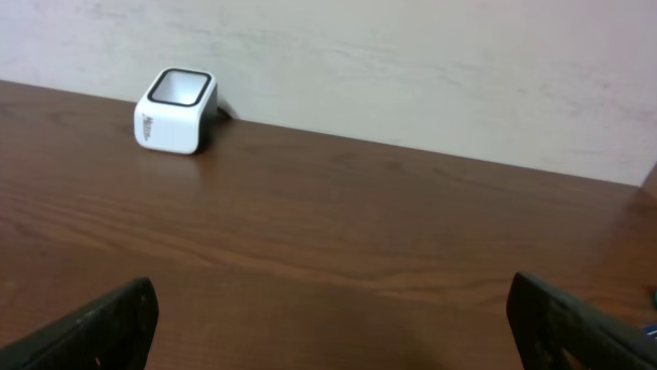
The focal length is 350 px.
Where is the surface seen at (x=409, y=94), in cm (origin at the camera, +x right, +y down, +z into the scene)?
(13.7, -15.2, 58.3)

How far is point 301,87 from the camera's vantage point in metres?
0.587

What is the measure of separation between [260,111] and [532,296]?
578 millimetres

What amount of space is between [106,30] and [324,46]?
35.9 centimetres

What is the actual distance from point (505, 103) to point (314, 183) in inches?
14.21

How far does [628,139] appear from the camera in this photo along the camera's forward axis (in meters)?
0.604

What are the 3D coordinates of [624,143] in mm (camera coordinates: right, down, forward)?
(519, -74, 607)

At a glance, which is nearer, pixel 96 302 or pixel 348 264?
pixel 96 302

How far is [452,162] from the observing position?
1.978ft

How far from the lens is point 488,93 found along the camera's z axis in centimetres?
57.6

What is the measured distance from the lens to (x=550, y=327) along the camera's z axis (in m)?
0.079

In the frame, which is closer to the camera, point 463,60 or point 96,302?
point 96,302

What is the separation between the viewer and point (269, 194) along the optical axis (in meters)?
0.436

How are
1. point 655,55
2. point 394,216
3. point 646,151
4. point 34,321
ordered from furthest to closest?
1. point 646,151
2. point 655,55
3. point 394,216
4. point 34,321

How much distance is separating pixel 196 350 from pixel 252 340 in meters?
0.040

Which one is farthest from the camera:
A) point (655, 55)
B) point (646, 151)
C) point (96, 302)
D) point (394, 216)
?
point (646, 151)

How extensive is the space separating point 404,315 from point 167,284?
0.685ft

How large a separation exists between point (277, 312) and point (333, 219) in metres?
0.148

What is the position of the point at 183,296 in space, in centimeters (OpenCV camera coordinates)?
(-12.1, 9.3, 29.0)

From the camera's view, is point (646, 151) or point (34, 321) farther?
point (646, 151)

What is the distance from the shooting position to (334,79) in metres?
0.578

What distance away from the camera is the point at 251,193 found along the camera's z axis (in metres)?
0.433

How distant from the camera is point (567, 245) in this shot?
443 millimetres
